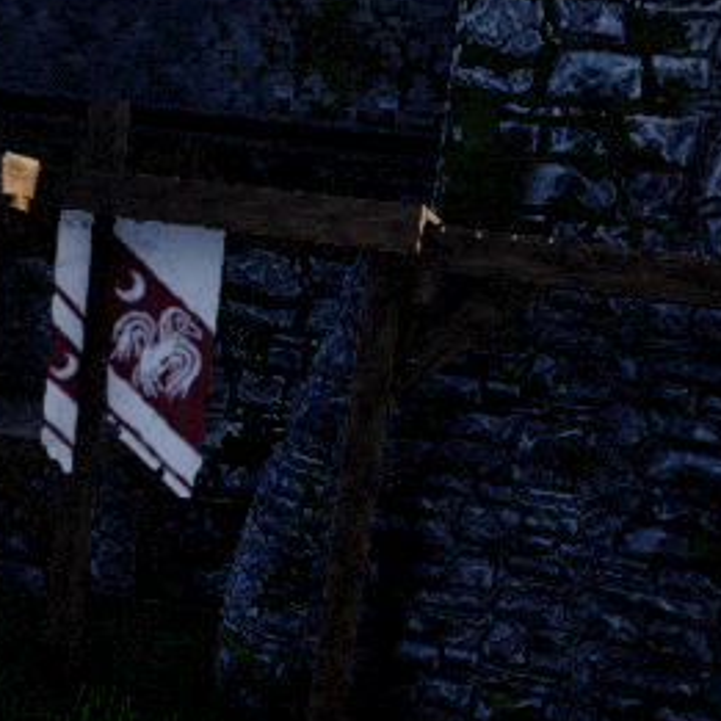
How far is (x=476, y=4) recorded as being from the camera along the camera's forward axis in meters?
10.5

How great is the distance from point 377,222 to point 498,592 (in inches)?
179

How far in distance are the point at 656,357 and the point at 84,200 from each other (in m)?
6.26

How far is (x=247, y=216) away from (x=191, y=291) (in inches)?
42.7

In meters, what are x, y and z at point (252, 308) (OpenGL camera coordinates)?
(-1.67, 0.78, -13.74)

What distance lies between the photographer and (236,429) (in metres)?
13.9

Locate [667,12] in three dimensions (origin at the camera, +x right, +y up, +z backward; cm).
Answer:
(342, 385, -1005)

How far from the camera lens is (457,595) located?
9904mm

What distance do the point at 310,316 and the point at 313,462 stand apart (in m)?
4.05

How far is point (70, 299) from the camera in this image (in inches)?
339

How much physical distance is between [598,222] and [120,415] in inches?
228

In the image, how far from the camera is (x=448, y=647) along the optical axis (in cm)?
986

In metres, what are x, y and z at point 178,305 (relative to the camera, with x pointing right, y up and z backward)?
(-1.79, 0.52, -8.70)

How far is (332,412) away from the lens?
33.1 feet

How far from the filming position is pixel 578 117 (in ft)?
33.8

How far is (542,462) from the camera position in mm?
9983

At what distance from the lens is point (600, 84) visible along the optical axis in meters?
10.2

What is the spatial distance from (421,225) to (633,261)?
1829 mm
